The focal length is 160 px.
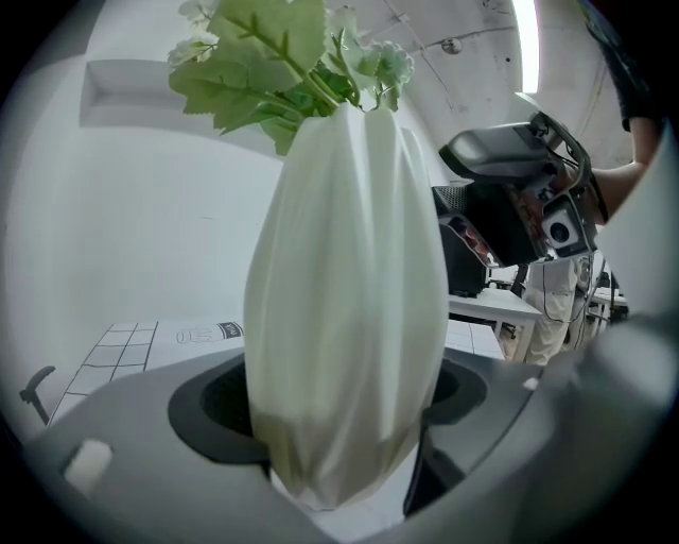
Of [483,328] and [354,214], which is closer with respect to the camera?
[354,214]

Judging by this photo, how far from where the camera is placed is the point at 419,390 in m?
0.06

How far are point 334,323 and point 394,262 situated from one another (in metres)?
0.04

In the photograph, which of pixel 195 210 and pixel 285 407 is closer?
pixel 285 407

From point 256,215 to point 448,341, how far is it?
694 mm

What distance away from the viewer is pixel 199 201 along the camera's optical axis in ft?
1.27

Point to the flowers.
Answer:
(285, 52)

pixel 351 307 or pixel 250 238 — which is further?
pixel 250 238

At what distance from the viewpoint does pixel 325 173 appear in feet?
0.22

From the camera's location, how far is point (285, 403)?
0.204 feet

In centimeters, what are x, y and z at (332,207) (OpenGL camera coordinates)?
(-0.2, 2.7, -6.6)

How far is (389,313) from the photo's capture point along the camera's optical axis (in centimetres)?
6.3

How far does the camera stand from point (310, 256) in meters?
0.07

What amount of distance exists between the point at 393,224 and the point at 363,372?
64 millimetres

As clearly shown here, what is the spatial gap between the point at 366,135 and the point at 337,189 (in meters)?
0.04

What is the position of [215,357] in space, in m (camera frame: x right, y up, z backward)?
(-0.197, -0.142, -0.202)

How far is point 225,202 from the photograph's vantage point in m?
0.45

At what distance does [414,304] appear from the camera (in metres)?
0.07

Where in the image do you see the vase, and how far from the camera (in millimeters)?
(346, 318), 61 millimeters
